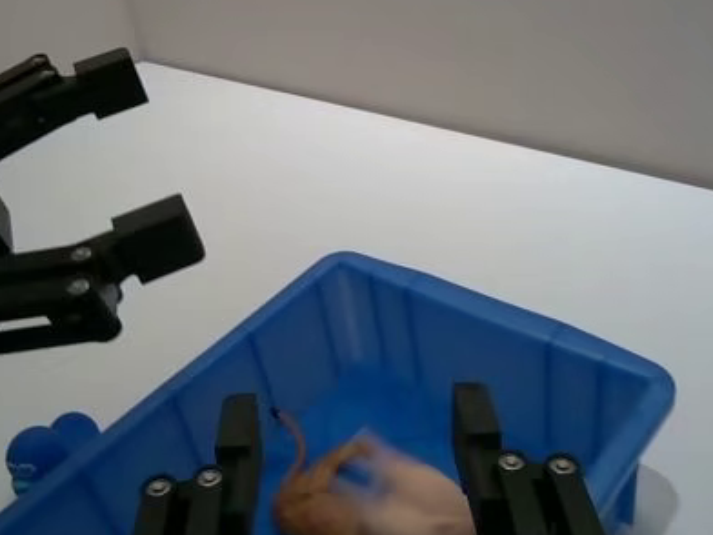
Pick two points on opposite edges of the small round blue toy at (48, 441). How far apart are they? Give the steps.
Actual size ≈ 4.5 cm
Edge pixels: (9, 472), (82, 415)
Apparent size = √((82 - 9)² + (472 - 415)²) = 93 px
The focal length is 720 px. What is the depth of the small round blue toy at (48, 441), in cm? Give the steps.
Depth = focal length × actual size / apparent size = 720 × 4.5 / 93 = 34.8 cm
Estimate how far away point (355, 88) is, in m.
0.67
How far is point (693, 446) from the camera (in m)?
0.32
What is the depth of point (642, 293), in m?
0.41
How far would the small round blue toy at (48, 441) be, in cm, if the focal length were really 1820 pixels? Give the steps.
Depth = focal length × actual size / apparent size = 1820 × 4.5 / 93 = 88.1 cm
